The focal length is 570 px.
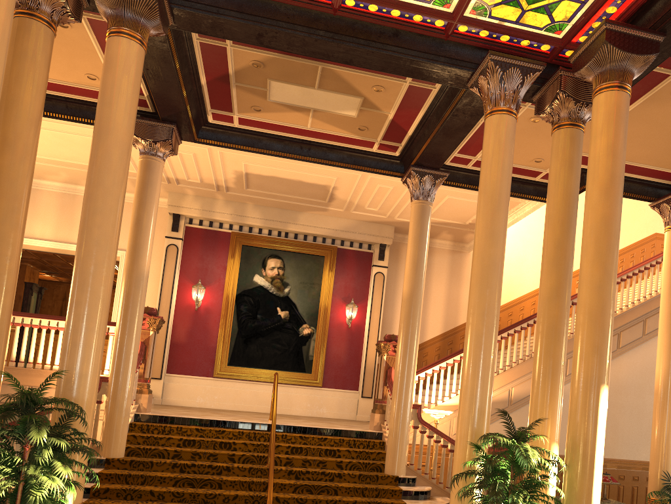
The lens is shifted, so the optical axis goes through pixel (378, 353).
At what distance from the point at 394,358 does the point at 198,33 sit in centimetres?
599

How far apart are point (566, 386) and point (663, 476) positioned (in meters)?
2.87

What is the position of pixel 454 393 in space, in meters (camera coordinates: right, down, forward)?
(1.40, 0.74, 10.69)

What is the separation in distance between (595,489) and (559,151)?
3.71 m

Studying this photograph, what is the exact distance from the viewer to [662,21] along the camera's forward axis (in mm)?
5452

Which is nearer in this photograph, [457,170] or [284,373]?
[457,170]

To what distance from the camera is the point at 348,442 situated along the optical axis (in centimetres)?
969

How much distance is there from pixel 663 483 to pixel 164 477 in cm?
765

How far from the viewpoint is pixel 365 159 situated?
959 centimetres

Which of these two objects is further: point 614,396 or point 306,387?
point 306,387

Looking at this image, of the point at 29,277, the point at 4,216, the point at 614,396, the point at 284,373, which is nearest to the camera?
the point at 4,216

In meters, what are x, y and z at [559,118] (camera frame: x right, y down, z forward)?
(2.00, -2.66, 6.45)

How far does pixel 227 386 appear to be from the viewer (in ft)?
43.6

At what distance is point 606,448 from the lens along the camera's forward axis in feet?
37.2

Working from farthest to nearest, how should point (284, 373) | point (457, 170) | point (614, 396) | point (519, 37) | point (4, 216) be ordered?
point (284, 373) → point (614, 396) → point (457, 170) → point (519, 37) → point (4, 216)

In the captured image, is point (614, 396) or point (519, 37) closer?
point (519, 37)

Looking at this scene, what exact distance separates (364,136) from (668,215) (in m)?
5.24

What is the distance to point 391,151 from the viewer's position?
949 cm

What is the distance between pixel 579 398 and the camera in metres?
5.41

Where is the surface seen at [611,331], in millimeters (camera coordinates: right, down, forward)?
(2211, -210, 5452)

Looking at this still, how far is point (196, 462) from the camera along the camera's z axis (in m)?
8.49

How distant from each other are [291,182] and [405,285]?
158 inches

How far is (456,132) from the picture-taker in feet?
26.1
